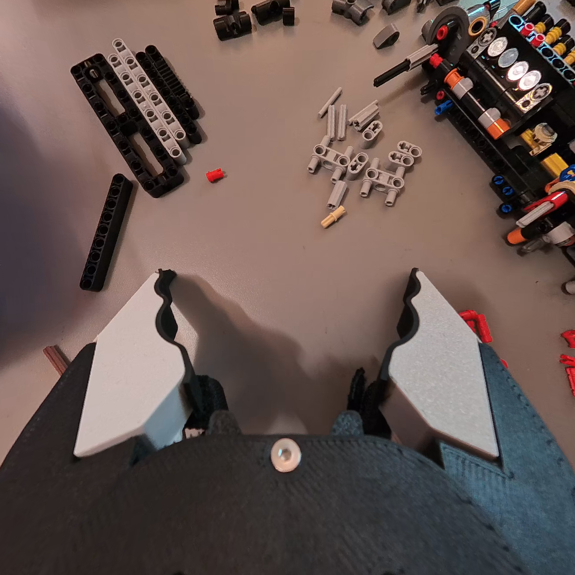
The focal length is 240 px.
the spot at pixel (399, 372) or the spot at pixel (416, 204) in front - The spot at pixel (399, 372)
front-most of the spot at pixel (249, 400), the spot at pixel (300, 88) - The spot at pixel (249, 400)
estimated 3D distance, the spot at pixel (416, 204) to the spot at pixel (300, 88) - 4.3 in
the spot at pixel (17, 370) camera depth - 5.3 in
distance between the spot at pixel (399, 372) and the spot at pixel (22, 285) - 8.0 in
